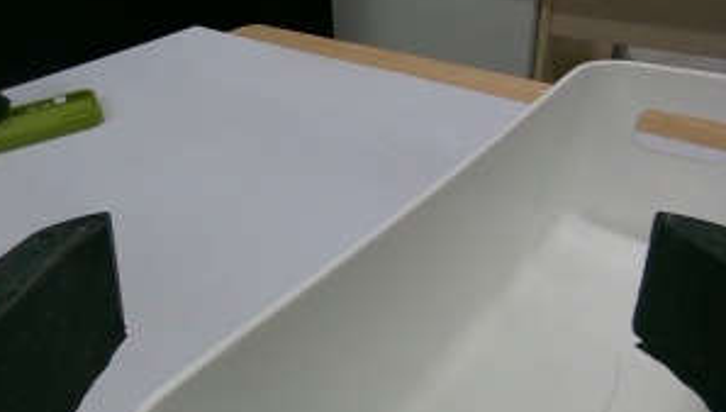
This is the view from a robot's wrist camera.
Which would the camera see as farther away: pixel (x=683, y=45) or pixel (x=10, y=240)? Pixel (x=683, y=45), I'd say.
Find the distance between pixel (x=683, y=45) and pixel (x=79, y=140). Around 135.3 centimeters, point to point.
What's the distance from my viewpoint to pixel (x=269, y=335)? 14.2 centimeters from the camera.
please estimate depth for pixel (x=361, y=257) The camera is 16.3 centimeters from pixel (x=361, y=257).
